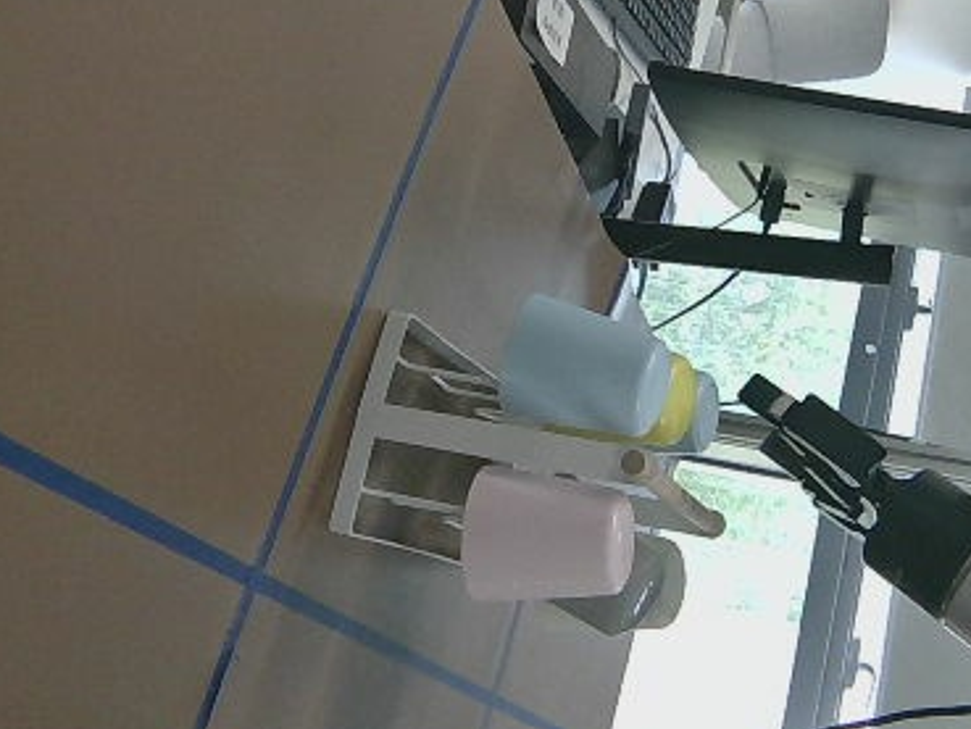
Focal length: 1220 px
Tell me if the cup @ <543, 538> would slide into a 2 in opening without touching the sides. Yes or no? No
